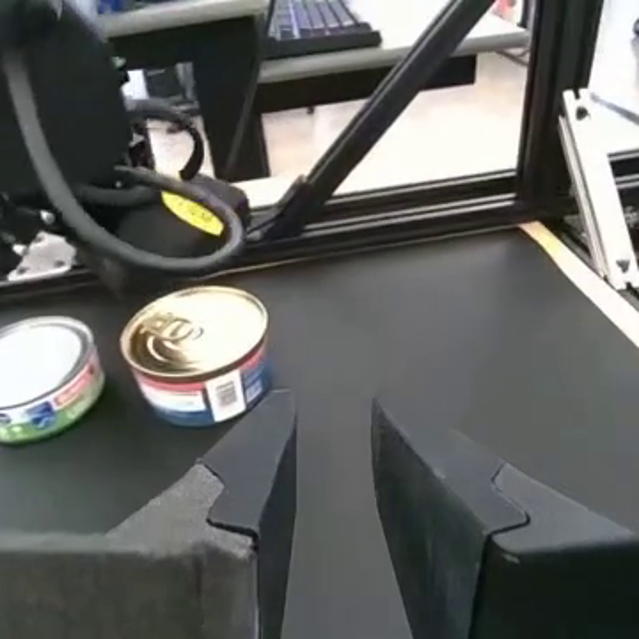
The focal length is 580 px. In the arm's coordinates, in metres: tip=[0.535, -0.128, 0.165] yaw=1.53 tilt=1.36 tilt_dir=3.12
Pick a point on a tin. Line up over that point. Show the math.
Tin: at (194, 338)
Spot straight below the gripper: below the picture
Error right in the picture ≈ -0.071 m
Error up in the picture ≈ 0.194 m
Picture right, in the arm's axes = (cos(yaw), sin(yaw)) = (cos(1.53), sin(1.53)) = (0.041, 0.999)
Picture up, in the arm's axes = (-sin(yaw), cos(yaw)) = (-0.999, 0.041)
Move = error right * picture right + error up * picture up = -0.071 * (0.041, 0.999) + 0.194 * (-0.999, 0.041) = (-0.197, -0.063) m
Goal = tip + move = (0.535, -0.128) + (-0.197, -0.063) = (0.338, -0.191) m
Length of the move = sqrt((-0.197)^2 + (-0.063)^2) = 0.207 m
Lined up before moving (within 0.02 m)? 0.207 >= 0.02, so no
